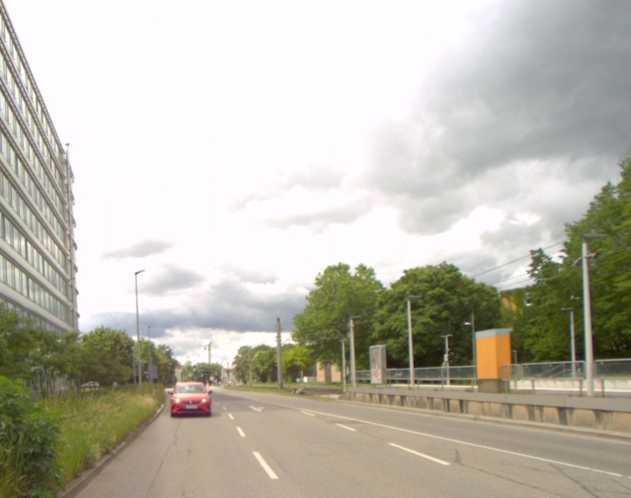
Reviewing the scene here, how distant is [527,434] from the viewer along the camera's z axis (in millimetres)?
14373

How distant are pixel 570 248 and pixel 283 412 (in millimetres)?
29116

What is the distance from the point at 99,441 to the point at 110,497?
6.83 ft

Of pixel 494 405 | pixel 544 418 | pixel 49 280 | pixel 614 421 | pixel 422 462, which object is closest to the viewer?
pixel 422 462

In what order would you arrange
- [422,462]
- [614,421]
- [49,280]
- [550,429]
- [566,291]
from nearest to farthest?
[422,462] < [614,421] < [550,429] < [566,291] < [49,280]

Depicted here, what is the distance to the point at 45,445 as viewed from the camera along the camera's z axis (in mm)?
4753

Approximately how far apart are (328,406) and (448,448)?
598 inches

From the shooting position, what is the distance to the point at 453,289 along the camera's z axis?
67.9 meters

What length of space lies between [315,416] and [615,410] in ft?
32.4

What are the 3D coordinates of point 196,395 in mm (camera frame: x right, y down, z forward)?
(-4861, 5874, 20648)

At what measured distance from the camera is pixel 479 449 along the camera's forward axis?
11.5 m

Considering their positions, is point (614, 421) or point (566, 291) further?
point (566, 291)

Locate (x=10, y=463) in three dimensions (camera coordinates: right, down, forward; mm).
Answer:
(-2886, 1956, 4229)

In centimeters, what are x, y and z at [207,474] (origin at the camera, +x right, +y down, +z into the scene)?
(-183, 383, 842)

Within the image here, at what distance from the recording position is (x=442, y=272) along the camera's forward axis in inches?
2695

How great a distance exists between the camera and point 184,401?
65.3ft

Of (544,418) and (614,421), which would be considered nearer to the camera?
(614,421)

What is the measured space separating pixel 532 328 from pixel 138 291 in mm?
36752

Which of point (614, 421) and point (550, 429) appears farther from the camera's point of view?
point (550, 429)

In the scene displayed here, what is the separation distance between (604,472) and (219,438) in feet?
27.2

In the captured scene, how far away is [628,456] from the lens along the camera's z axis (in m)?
10.9

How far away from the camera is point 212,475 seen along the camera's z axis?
829 cm

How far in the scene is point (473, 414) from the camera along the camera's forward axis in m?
18.7
